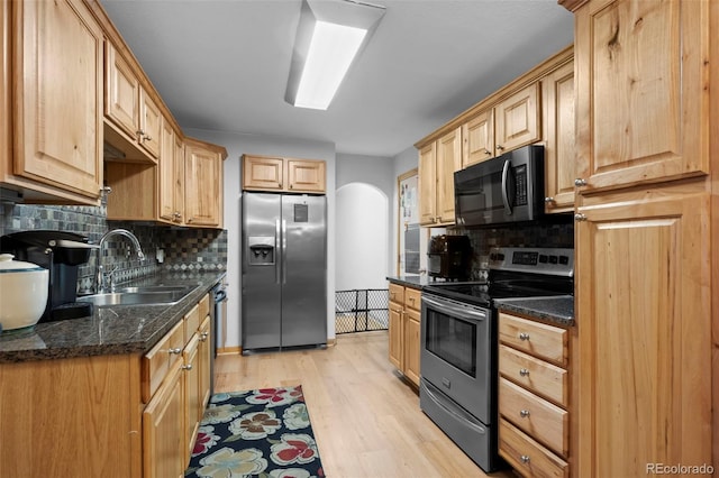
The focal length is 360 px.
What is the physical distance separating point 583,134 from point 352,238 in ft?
16.3

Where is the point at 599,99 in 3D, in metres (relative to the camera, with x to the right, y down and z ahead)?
(0.90, -0.52, 1.36)

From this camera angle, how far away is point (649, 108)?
117 centimetres

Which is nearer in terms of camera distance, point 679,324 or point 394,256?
point 679,324

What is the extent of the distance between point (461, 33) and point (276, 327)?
323cm

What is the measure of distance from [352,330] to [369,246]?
1541mm

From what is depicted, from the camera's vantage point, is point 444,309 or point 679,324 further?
point 444,309

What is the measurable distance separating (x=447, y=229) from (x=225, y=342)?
265cm

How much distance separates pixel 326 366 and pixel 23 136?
3036mm

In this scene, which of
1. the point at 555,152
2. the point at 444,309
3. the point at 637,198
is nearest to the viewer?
the point at 637,198

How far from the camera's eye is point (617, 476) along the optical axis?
1.29 meters

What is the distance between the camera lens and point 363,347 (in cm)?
423

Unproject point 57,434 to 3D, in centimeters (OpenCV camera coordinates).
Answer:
(-84, 55, 102)

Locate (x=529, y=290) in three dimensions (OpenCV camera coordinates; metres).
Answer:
(1.09, 0.33, 2.32)

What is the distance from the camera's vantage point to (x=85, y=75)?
1.41 meters

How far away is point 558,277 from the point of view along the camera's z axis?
2129 mm

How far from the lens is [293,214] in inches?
159

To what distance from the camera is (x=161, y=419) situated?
125 centimetres

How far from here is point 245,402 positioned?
108 inches

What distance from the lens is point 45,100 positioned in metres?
1.14

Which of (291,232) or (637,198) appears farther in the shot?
(291,232)

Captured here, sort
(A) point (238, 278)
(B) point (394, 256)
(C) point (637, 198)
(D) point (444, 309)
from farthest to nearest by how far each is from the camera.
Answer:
(B) point (394, 256)
(A) point (238, 278)
(D) point (444, 309)
(C) point (637, 198)

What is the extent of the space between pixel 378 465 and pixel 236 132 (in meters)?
3.50
